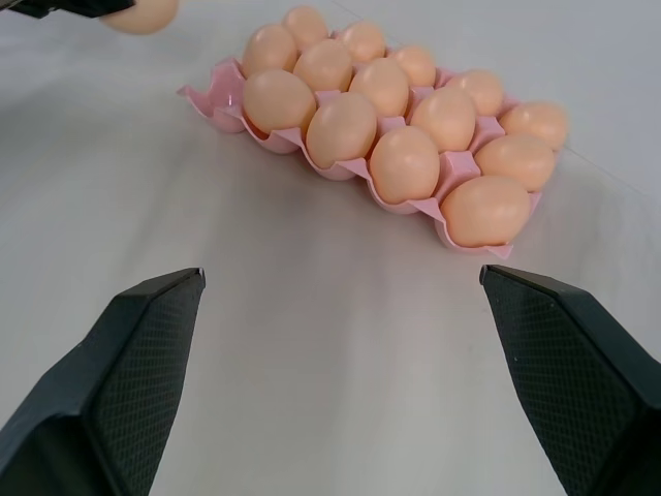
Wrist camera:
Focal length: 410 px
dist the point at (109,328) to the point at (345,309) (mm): 158
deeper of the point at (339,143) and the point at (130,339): point at (339,143)
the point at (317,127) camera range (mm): 240
